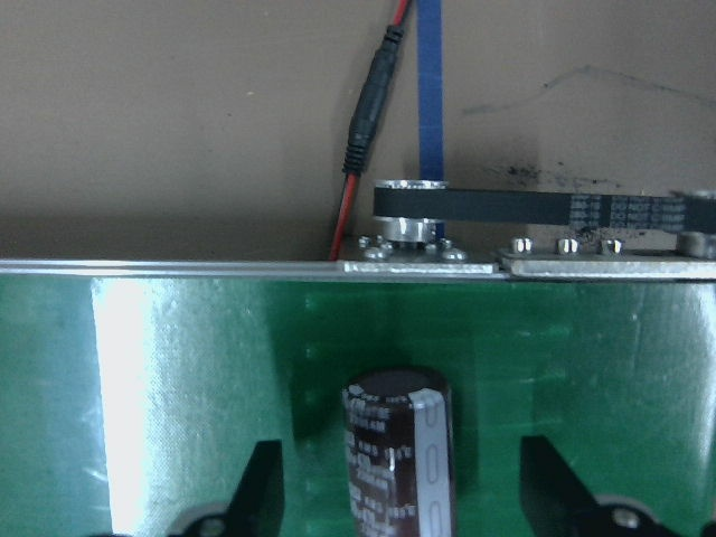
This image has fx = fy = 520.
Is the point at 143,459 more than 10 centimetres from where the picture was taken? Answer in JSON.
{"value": true}
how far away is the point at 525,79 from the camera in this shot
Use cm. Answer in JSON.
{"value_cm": 21.4}
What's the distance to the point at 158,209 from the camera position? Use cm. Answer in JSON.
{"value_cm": 21.5}
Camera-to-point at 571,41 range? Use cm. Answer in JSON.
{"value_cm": 21.2}
